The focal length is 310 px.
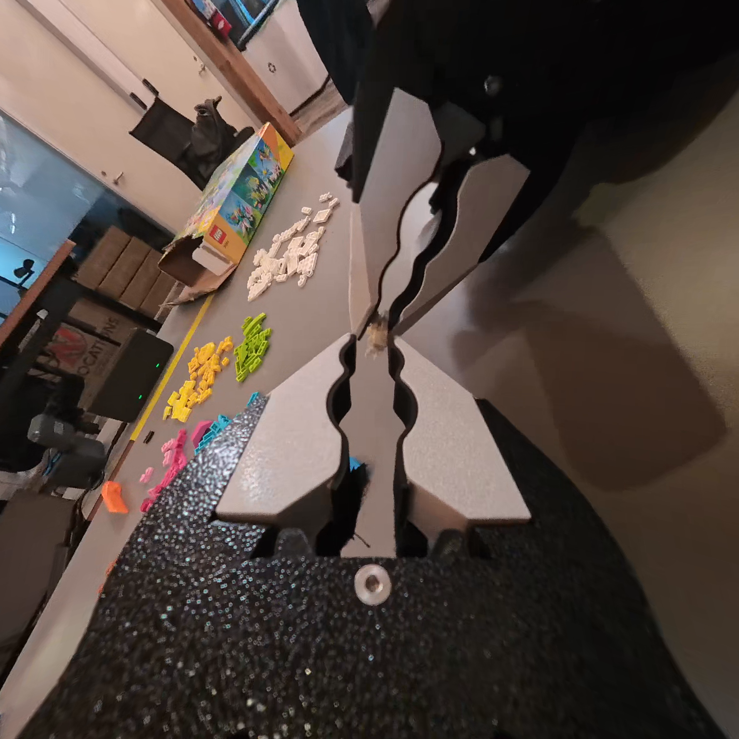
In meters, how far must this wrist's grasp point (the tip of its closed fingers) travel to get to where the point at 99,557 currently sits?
0.404

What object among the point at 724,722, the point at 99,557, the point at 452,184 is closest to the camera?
the point at 724,722

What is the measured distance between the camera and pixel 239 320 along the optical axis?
1.280ft

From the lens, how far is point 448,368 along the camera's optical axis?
0.183 metres

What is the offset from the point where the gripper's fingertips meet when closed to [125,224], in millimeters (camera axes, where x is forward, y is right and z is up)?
(3137, -2591, 1522)

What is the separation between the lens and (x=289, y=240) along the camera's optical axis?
40.9 cm

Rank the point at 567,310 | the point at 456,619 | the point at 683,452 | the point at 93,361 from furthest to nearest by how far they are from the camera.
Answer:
the point at 93,361 > the point at 567,310 > the point at 683,452 > the point at 456,619

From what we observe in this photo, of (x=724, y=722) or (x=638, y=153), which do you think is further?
(x=638, y=153)

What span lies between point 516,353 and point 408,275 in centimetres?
11.1

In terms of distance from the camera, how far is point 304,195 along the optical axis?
0.450 metres

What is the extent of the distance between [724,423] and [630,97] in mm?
196

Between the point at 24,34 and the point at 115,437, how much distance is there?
455.1 centimetres

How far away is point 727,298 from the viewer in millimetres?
122

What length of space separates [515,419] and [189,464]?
13.6 centimetres

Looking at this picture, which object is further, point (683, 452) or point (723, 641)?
point (683, 452)

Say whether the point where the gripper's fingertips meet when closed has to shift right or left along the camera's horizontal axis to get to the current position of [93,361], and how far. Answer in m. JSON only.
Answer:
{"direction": "left", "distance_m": 2.783}

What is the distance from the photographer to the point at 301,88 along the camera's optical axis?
3.581 metres

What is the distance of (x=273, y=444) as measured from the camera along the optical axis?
0.079m

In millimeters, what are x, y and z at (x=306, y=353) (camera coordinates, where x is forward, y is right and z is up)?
(275, -56, 14)

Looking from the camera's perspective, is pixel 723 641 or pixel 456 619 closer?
pixel 456 619

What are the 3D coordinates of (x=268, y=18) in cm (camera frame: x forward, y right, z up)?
(311.3, -101.4, 352.2)

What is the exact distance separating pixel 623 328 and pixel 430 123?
0.120 meters

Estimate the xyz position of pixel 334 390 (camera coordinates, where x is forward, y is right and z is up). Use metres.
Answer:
(0.098, -0.011, -0.007)

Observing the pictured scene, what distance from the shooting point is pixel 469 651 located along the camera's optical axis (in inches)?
1.69

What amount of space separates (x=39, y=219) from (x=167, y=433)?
12.808ft

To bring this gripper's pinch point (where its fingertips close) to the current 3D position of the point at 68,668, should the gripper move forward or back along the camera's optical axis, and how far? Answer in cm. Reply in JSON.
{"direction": "back", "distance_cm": 10.8}

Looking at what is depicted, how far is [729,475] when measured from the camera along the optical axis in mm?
102
